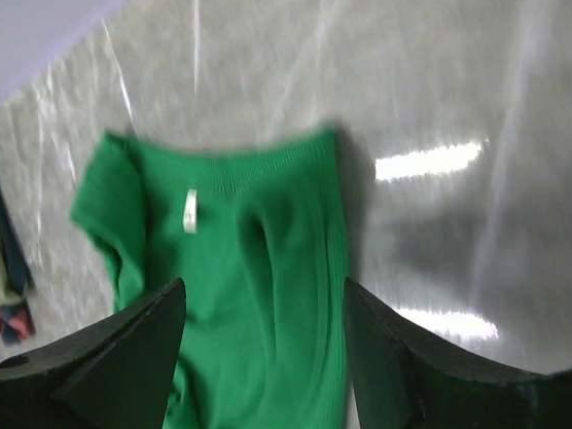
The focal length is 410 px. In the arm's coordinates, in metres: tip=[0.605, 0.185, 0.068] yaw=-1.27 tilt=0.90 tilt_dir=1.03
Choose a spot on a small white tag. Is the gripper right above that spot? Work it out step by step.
Small white tag: at (191, 197)
Where the gripper would land: (302, 272)
Offset right in the picture ≈ -0.085 m
Offset up in the picture ≈ 0.022 m
Picture right, in the arm's axes = (cos(yaw), sin(yaw)) = (cos(-1.27), sin(-1.27)) = (0.296, -0.955)
Picture up, in the arm's axes = (-sin(yaw), cos(yaw)) = (0.955, 0.296)
Move = offset right × picture right + offset up × picture up = -0.085 × (0.296, -0.955) + 0.022 × (0.955, 0.296) = (-0.004, 0.088) m
Goal = tip + move = (0.605, 0.185) + (-0.004, 0.088) = (0.601, 0.273) m
Distance to move = √((-0.004)² + 0.088²) = 0.088 m
Lined up (within 0.02 m)? 0.088 ≥ 0.02, so no
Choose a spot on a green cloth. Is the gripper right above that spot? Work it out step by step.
Green cloth: at (255, 413)
Where the gripper would land: (302, 272)
Offset right in the picture ≈ -0.040 m
Offset up in the picture ≈ -0.094 m
Picture right, in the arm's axes = (cos(yaw), sin(yaw)) = (cos(-1.27), sin(-1.27)) = (0.296, -0.955)
Picture up, in the arm's axes = (-sin(yaw), cos(yaw)) = (0.955, 0.296)
Move = offset right × picture right + offset up × picture up = -0.040 × (0.296, -0.955) + (-0.094) × (0.955, 0.296) = (-0.102, 0.010) m
Goal = tip + move = (0.605, 0.185) + (-0.102, 0.010) = (0.503, 0.195) m
Distance to move = √((-0.102)² + 0.010²) = 0.102 m
Lined up (within 0.02 m)? 0.102 ≥ 0.02, so no
